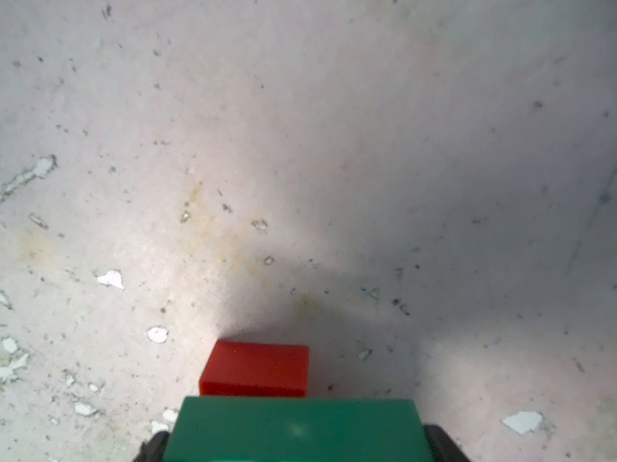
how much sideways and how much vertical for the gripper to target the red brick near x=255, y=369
Left 1.1 centimetres / up 0.5 centimetres
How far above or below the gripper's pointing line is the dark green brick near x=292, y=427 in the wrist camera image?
Up 1.3 centimetres
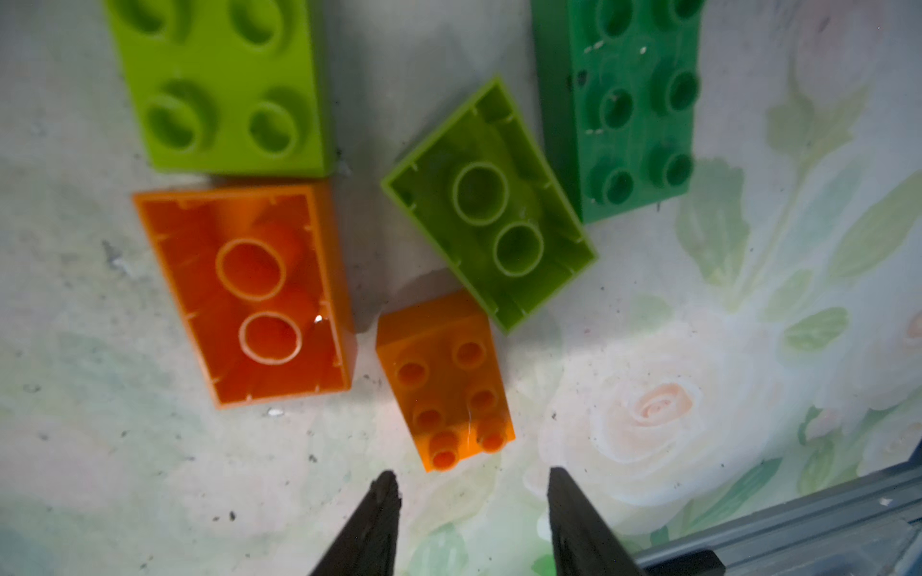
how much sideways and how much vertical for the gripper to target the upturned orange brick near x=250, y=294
Left 4.8 centimetres / up 5.6 centimetres
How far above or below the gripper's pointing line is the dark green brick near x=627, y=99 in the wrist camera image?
Up 9.2 centimetres
